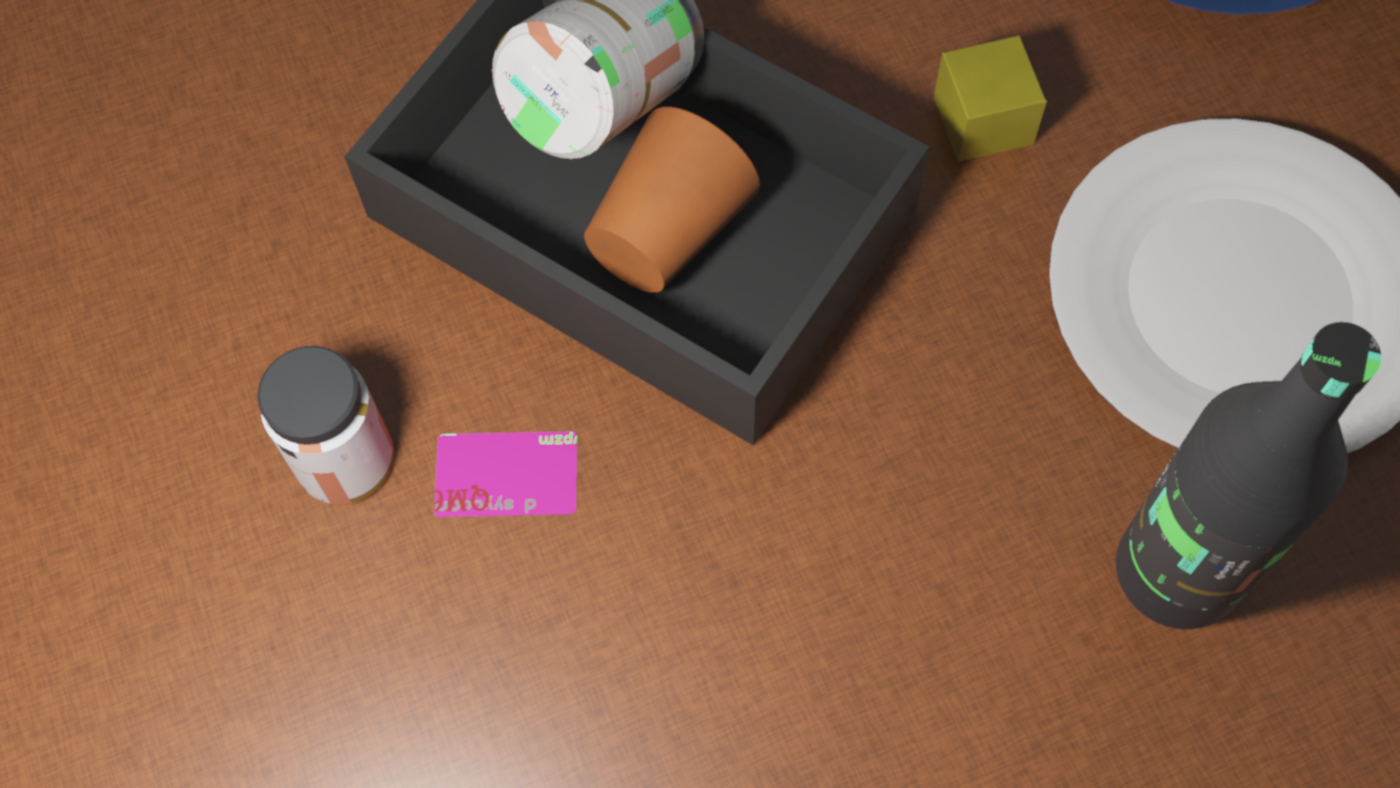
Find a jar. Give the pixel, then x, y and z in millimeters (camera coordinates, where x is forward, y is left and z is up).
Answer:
[325,424], at (951, 207, -17)

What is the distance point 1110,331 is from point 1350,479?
169mm

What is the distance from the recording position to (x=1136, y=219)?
1.110m

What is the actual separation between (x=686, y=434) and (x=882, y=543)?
138mm

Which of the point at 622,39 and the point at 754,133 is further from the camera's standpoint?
the point at 754,133

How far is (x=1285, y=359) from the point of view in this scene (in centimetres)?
107.3

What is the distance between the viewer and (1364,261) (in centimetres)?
109.5

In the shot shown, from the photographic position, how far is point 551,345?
108.8 centimetres

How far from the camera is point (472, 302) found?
110.2 centimetres

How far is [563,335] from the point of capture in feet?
3.580

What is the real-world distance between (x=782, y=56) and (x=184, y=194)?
0.411 metres

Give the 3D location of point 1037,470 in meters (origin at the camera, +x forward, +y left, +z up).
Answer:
(1.049, -0.206, -0.047)

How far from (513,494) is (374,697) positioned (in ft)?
0.479

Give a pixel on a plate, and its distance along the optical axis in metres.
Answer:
[1225, 270], 1.099 metres

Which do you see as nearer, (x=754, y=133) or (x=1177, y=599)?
(x=1177, y=599)

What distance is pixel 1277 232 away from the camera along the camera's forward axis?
110.9 centimetres

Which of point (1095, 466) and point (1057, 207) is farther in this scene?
point (1057, 207)

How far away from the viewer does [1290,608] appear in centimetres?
101.2

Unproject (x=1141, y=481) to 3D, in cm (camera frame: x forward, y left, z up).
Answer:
(104.6, -26.9, -5.3)
